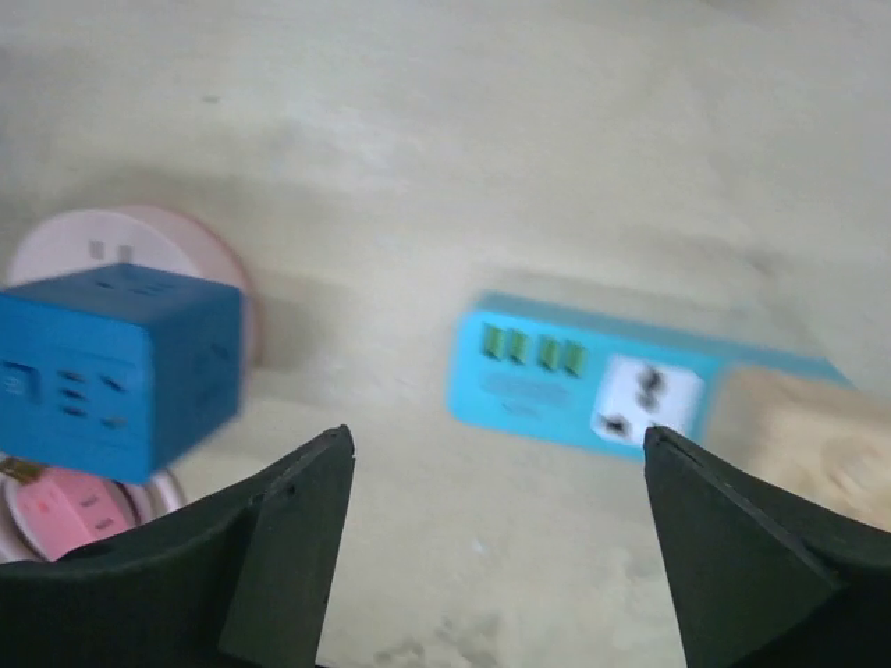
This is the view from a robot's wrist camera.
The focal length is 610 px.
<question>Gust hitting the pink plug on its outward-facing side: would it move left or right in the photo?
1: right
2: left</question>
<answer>1</answer>
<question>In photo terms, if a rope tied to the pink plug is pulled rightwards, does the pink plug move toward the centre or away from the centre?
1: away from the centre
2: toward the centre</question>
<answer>2</answer>
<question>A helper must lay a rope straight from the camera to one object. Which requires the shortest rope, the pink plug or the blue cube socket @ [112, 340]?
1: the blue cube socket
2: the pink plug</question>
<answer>1</answer>
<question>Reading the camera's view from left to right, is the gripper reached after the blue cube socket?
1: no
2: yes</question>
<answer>2</answer>
